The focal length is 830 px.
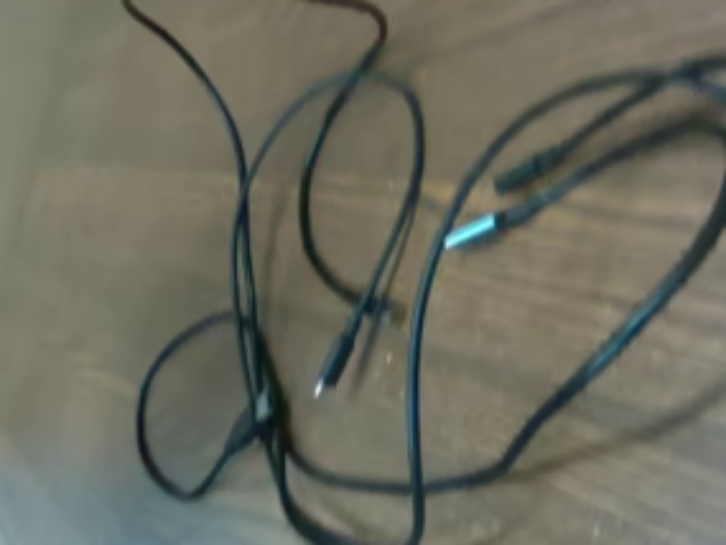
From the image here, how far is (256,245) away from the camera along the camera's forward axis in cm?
50.5

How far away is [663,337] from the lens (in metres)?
0.287

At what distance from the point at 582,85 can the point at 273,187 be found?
0.217m

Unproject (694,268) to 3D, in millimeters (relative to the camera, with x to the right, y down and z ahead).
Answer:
(107, -1, 286)

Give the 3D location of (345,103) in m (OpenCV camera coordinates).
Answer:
(-0.012, -0.095, 0.471)

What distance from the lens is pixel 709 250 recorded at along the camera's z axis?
28.4 centimetres

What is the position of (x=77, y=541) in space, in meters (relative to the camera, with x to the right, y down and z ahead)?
(-0.216, 0.204, 0.598)

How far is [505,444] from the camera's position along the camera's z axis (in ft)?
1.062

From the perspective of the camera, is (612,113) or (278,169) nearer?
(612,113)

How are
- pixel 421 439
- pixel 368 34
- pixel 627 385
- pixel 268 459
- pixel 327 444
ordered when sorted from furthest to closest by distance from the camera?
pixel 368 34
pixel 268 459
pixel 327 444
pixel 421 439
pixel 627 385

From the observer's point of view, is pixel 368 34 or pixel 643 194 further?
pixel 368 34

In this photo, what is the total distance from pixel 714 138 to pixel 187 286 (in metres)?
0.362

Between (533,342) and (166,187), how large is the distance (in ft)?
1.266

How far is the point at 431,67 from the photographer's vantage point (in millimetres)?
420

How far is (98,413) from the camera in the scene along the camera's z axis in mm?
628

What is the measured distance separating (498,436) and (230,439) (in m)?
0.190

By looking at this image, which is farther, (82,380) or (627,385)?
(82,380)

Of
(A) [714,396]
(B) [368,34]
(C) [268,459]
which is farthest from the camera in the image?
(B) [368,34]

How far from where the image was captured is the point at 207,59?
25.13 inches

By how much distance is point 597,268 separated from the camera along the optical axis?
0.315m

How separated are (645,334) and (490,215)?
91 mm

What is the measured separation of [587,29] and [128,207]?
445 millimetres

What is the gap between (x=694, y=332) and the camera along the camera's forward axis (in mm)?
280
